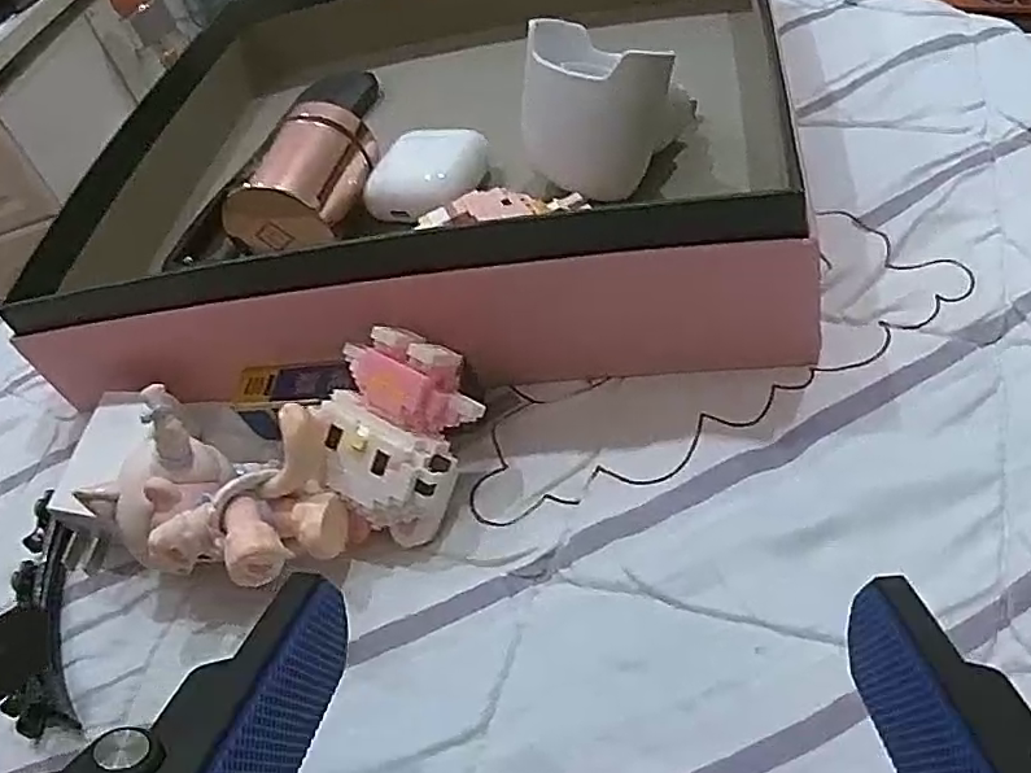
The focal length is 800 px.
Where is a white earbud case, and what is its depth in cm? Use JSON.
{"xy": [429, 173], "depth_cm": 27.6}
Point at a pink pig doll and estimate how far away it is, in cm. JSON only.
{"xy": [193, 505], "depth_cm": 19.6}
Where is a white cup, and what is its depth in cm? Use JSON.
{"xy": [595, 103], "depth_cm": 24.1}
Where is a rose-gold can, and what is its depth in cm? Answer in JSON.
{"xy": [295, 166], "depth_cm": 26.1}
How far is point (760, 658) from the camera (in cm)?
16.9
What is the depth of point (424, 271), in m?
0.21
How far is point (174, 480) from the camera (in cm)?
19.9
